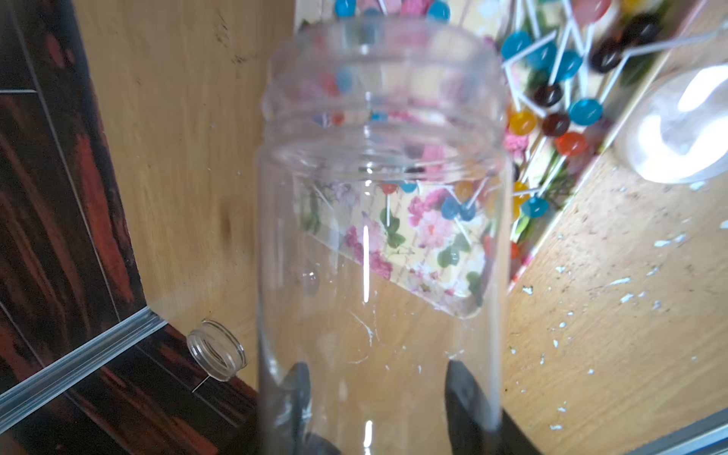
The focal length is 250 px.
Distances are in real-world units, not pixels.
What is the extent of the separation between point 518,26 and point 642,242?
0.486ft

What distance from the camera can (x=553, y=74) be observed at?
14.2 centimetres

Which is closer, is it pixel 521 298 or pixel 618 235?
pixel 618 235

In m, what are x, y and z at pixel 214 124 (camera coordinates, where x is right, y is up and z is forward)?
(-0.161, 0.100, 0.257)

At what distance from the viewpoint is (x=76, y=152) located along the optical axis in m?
0.354

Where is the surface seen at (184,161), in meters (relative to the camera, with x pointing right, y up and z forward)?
(-0.218, 0.075, 0.295)

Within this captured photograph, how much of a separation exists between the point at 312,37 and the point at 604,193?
0.221 m

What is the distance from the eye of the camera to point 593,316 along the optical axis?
19.5 cm

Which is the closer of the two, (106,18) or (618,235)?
(618,235)

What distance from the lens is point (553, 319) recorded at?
0.208 m

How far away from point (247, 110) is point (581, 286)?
31.0 cm

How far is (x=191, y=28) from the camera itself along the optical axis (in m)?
0.224

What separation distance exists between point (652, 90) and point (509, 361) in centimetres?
21.4

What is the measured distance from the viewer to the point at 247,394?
1.851 feet

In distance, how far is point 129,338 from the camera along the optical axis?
0.548m

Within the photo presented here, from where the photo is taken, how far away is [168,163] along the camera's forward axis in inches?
12.14

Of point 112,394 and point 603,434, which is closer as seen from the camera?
point 603,434

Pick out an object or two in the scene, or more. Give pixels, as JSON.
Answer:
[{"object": "small clear jar", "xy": [216, 354]}]
